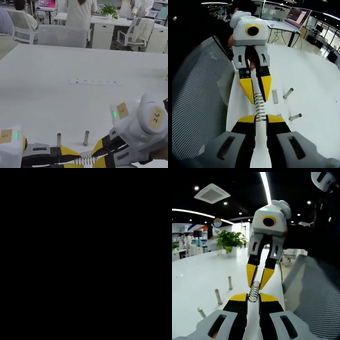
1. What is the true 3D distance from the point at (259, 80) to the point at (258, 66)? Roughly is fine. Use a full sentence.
Between the point at (259, 80) and the point at (258, 66), the distance is 29 mm.
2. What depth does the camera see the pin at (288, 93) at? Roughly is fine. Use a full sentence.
The distance from the camera to the pin at (288, 93) is 224 mm.
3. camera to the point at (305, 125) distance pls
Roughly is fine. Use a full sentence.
Seen from the camera, the point at (305, 125) lies at a depth of 192 mm.
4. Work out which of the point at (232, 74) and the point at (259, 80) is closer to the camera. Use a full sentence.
Of the point at (259, 80) and the point at (232, 74), the one nearer the lens is the point at (259, 80).
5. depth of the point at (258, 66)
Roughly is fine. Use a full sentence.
The distance between the lens and the point at (258, 66) is 151 mm.
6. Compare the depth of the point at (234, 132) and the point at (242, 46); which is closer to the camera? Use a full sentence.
Checking the point at (234, 132) against the point at (242, 46), the one with less depth is the point at (234, 132).
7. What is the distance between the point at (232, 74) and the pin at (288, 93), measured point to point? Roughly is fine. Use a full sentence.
The point at (232, 74) and the pin at (288, 93) sit about 231 mm from each other.
